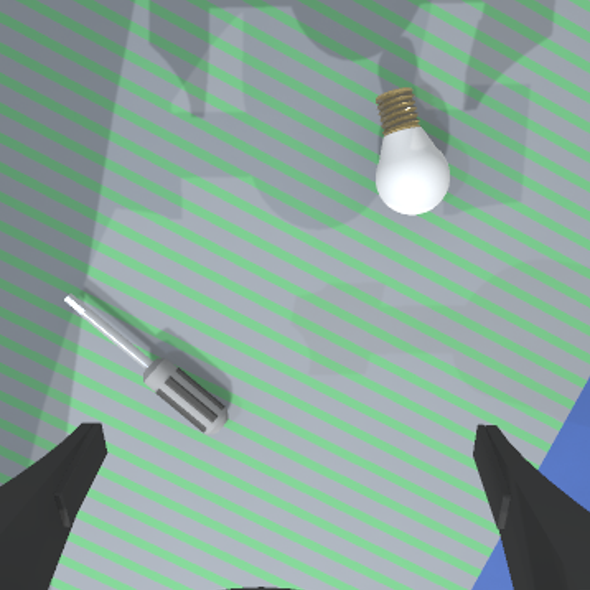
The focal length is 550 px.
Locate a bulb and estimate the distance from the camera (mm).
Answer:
(407, 157), 224 mm

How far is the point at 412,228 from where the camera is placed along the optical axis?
256 millimetres

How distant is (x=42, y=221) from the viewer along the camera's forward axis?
0.852 feet

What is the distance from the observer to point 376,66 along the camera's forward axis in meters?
0.249

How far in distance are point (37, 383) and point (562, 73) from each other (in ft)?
0.931

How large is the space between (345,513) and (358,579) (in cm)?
3.4

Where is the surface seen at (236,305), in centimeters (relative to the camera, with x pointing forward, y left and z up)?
(26.1, 2.7, -0.5)

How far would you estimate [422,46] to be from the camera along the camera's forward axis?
0.248m

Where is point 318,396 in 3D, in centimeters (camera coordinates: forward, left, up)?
(26.5, -1.2, -4.8)

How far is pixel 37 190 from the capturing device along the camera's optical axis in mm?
258

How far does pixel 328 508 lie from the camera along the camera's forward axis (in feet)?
0.886

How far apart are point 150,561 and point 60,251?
154 mm

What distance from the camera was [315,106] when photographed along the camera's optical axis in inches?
9.91

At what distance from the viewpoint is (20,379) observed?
10.51 inches

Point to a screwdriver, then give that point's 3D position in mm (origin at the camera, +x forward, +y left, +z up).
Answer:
[163, 378], at (251, 58, -37)
